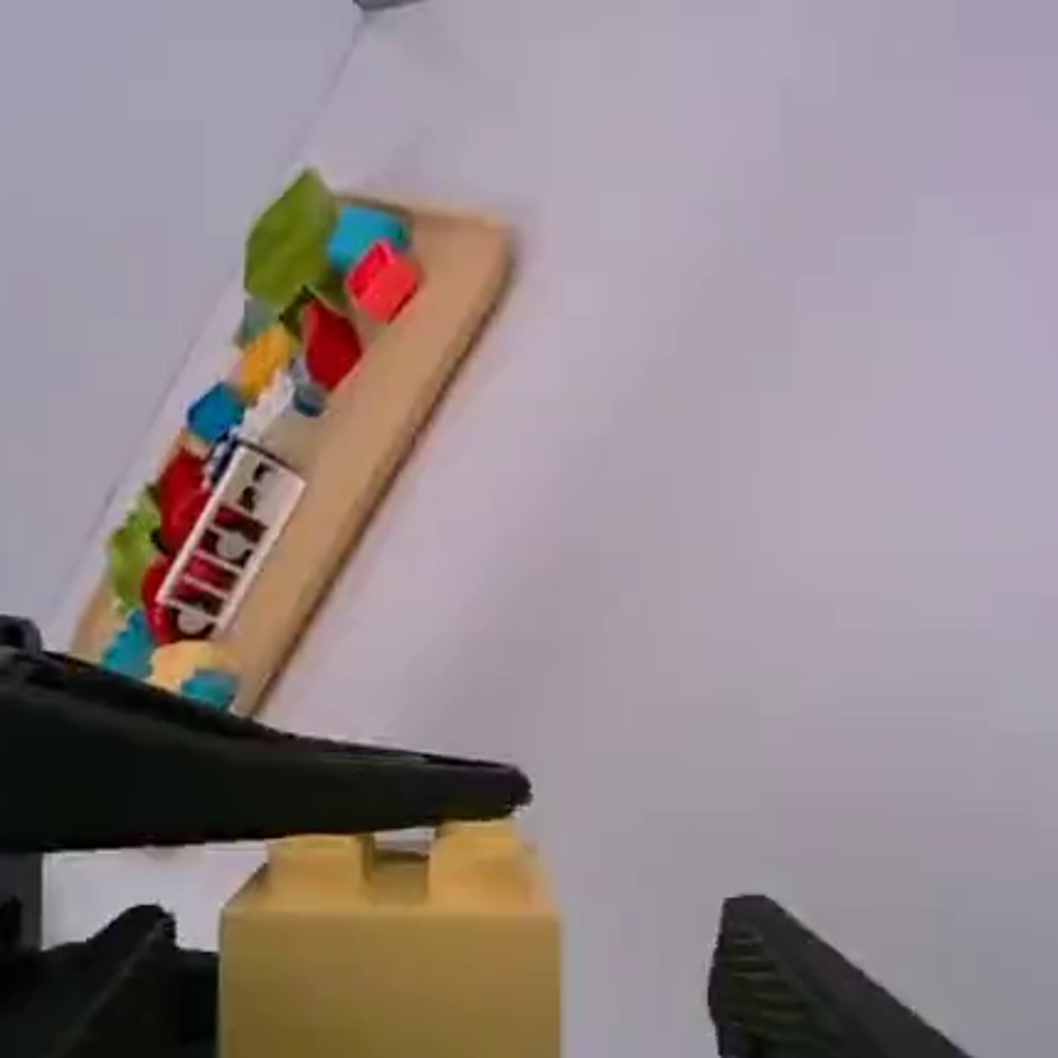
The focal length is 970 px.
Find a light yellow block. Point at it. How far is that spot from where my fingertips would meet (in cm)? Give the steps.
Where the fingertips would meet: at (451, 957), depth ≈ 9.5 cm
Light yellow block: at (388, 975), depth ≈ 8.2 cm
Ahead = object depth − fingertip depth = 8.2 − 9.5 = -1.3 cm
Right of the fingertips ≈ -0.5 cm
Down from the fingertips ≈ -0.3 cm
Total distance = √(ahead² + right² + down²) = √((-1.3)² + (-0.5)² + (-0.3)²) = 1.4 cm
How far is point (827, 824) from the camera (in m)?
0.26
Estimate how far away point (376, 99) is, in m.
0.68
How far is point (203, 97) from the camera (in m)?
0.72
